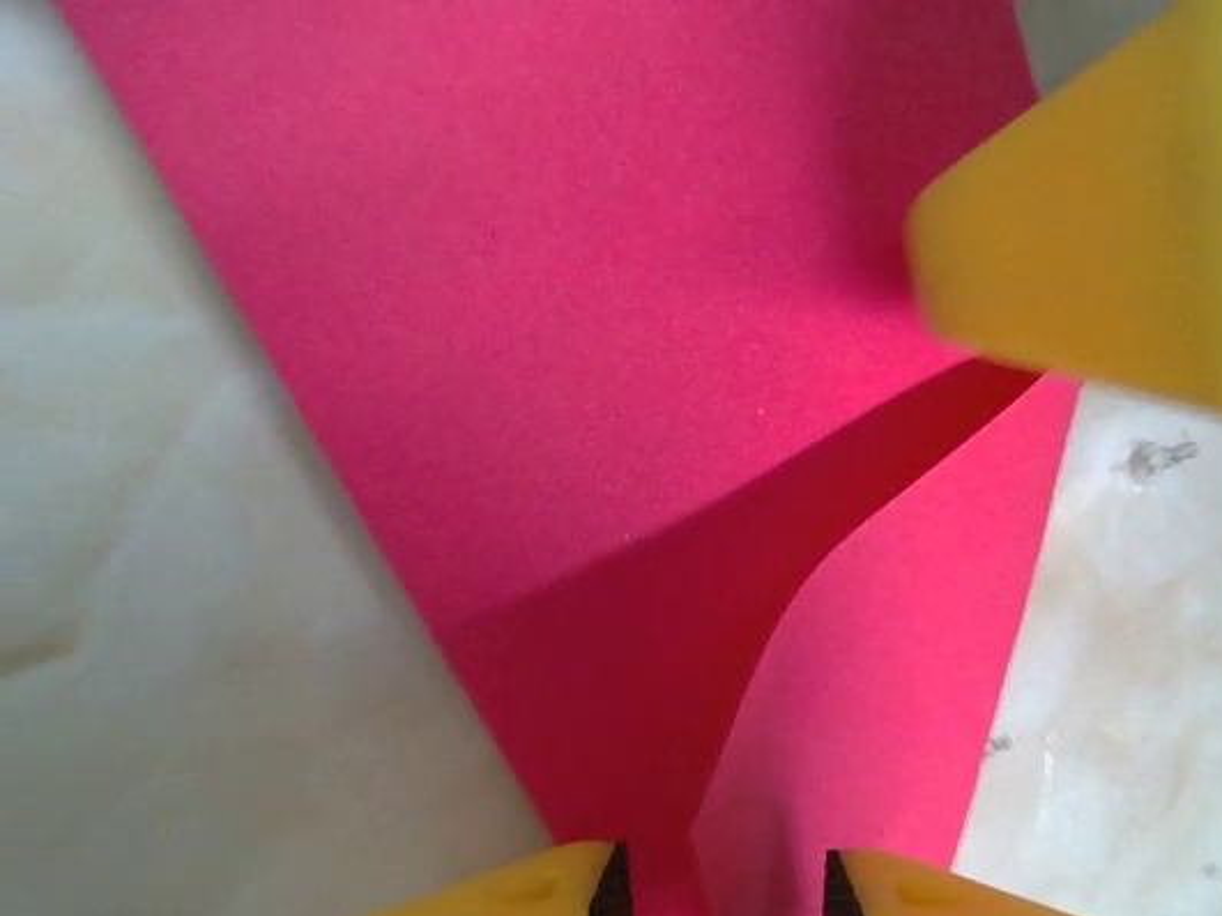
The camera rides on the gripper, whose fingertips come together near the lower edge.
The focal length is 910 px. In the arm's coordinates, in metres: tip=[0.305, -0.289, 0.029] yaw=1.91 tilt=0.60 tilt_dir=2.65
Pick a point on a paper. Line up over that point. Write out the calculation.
Paper: pixel (560, 263)
Spot straight below the gripper: (673, 843)
Offset right in the picture ≈ -0.013 m
Offset up in the picture ≈ 0.065 m
Picture right, in the arm's axes = (cos(yaw), sin(yaw)) = (cos(1.91), sin(1.91)) = (-0.333, 0.943)
Picture up, in the arm's axes = (-sin(yaw), cos(yaw)) = (-0.943, -0.333)
Move = offset right × picture right + offset up × picture up = -0.013 × (-0.333, 0.943) + 0.065 × (-0.943, -0.333) = (-0.057, -0.034) m
New position = tip + move = (0.305, -0.289) + (-0.057, -0.034) = (0.248, -0.323) m
Distance to move = √((-0.057)² + (-0.034)²) = 0.066 m
Lined up before moving (within 0.02 m)? 0.066 ≥ 0.02, so no
